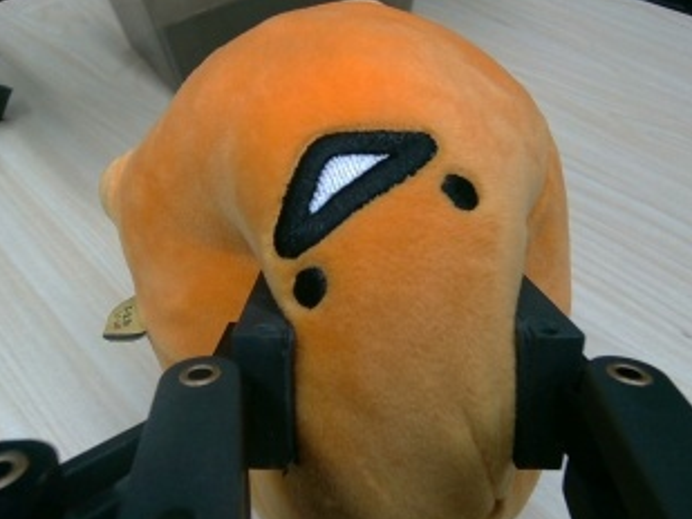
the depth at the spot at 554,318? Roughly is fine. Along the camera's viewing axis, the spot at 554,318 is 77 mm out.
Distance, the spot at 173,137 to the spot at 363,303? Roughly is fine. In the real scene, the spot at 173,137 and the spot at 363,303 are separated by 50 mm, point to point.
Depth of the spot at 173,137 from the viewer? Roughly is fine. From the viewpoint of this photo, the spot at 173,137 is 90 mm away.
